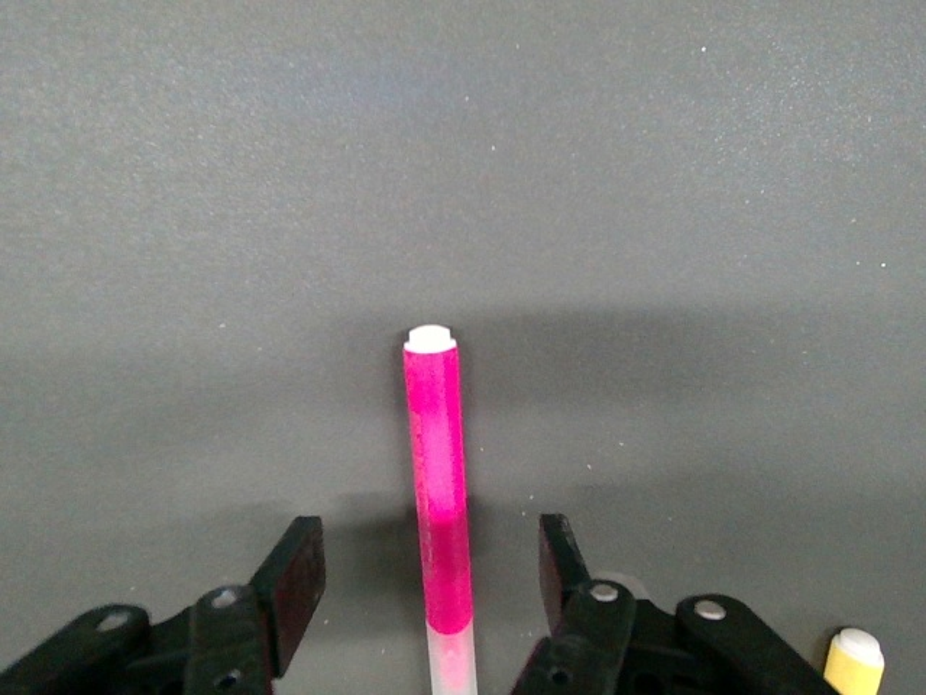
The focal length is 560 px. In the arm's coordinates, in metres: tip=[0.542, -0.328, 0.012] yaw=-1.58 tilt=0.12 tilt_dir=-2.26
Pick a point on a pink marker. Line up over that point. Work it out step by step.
Pink marker: pixel (439, 478)
Where the gripper would land: (431, 553)
Gap right in the picture ≈ 0.003 m
Gap up in the picture ≈ 0.025 m
Picture right, in the arm's axes = (cos(yaw), sin(yaw)) = (cos(-1.58), sin(-1.58)) = (-0.009, -1.000)
Picture up, in the arm's axes = (-sin(yaw), cos(yaw)) = (1.000, -0.009)
Move = gap right × picture right + gap up × picture up = 0.003 × (-0.009, -1.000) + 0.025 × (1.000, -0.009) = (0.025, -0.003) m
Goal = tip + move = (0.542, -0.328) + (0.025, -0.003) = (0.567, -0.331) m
Distance to move = √(0.025² + (-0.003)²) = 0.025 m
Lined up already (within 0.02 m)? 0.025 ≥ 0.02, so no
